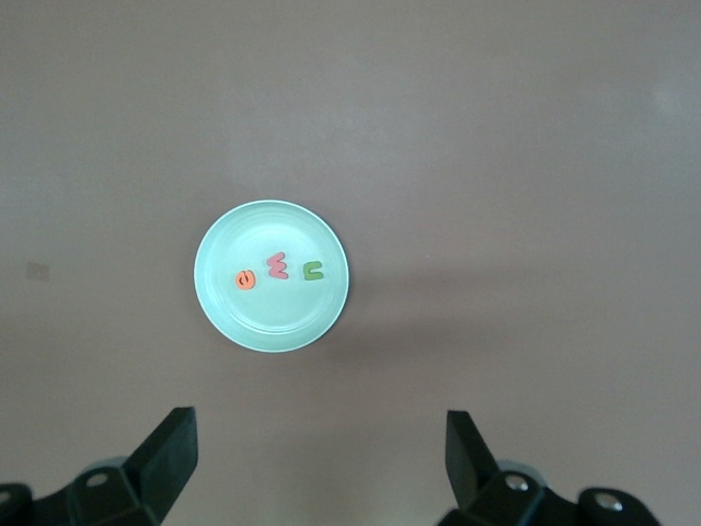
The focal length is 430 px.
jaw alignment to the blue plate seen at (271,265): 0.094 m left, then 0.012 m up
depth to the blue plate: 0.558 m
